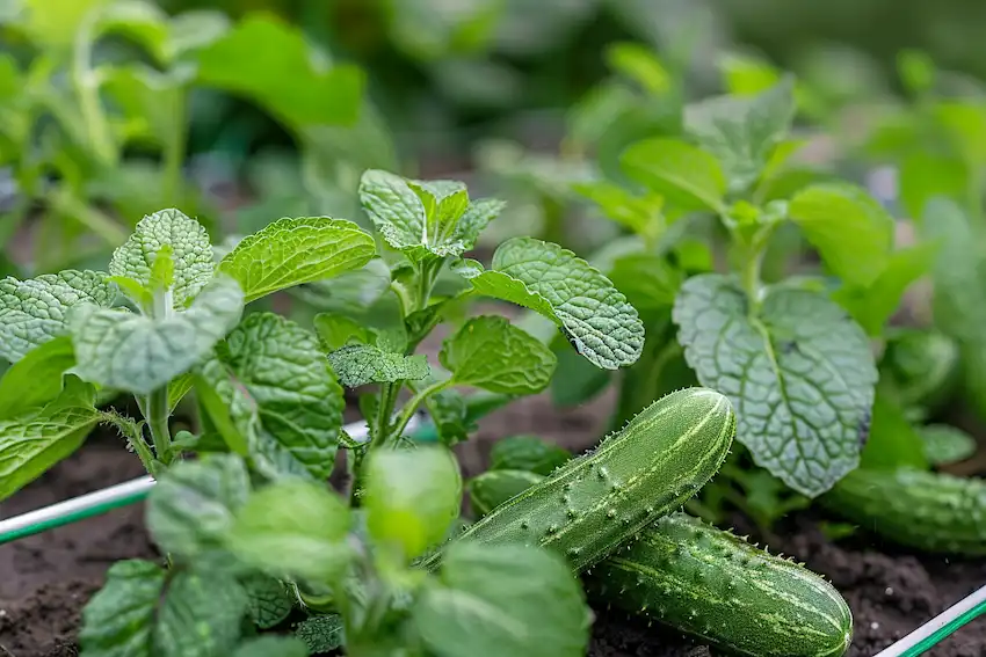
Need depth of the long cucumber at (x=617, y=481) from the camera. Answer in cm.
51.2cm.
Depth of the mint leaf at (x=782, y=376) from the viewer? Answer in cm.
56.8cm.
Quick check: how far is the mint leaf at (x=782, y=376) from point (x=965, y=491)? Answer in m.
0.092m.
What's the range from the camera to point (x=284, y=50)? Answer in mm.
710mm.
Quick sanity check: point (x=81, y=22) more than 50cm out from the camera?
Yes.
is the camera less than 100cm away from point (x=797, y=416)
Yes.
